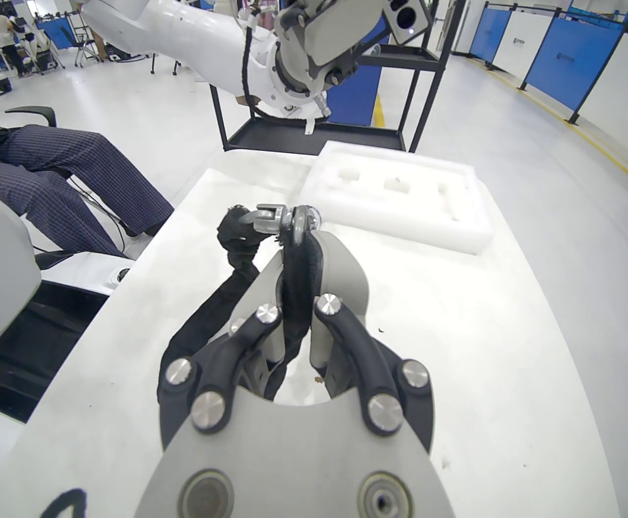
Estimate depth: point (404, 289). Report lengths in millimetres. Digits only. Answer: 314
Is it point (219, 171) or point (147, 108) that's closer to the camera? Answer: point (219, 171)
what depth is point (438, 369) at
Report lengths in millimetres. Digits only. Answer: 249
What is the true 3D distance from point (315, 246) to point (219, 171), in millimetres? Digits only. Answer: 464
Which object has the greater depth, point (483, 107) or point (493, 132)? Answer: point (483, 107)
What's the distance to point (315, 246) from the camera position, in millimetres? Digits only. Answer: 109
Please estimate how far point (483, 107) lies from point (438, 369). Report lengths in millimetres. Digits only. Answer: 3720
